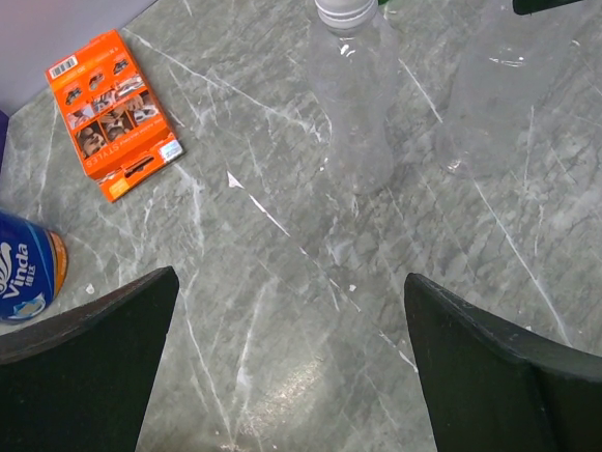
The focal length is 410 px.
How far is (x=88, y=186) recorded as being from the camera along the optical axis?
17.56 inches

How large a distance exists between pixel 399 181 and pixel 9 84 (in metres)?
0.488

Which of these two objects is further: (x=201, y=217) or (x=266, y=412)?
(x=201, y=217)

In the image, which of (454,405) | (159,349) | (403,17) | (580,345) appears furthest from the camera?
(403,17)

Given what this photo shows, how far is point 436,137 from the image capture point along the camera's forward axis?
388 millimetres

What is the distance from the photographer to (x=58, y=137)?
48.0 cm

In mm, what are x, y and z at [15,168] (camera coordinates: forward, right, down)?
(476, -336, -67)

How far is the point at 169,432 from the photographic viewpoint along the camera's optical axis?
0.339 metres

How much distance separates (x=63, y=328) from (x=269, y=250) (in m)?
0.289

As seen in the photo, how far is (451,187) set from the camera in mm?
368

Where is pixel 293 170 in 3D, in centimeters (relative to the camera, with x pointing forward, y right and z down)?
(40.4, -0.7, -5.5)

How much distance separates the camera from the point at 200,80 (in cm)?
46.8

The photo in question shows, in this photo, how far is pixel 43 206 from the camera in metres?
0.448

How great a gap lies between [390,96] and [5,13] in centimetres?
45.8

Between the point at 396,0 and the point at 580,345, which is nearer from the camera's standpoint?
the point at 580,345

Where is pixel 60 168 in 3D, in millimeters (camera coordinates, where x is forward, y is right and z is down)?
(462, -274, -66)

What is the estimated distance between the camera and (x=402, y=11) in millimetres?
449

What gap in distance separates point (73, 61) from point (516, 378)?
0.559 meters

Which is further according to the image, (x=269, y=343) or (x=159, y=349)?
(x=269, y=343)

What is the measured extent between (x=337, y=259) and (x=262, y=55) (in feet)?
0.845

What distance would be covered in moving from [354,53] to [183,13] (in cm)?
37.6

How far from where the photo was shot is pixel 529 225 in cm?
34.3

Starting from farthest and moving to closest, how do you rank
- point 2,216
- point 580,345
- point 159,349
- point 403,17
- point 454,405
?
1. point 403,17
2. point 2,216
3. point 580,345
4. point 159,349
5. point 454,405
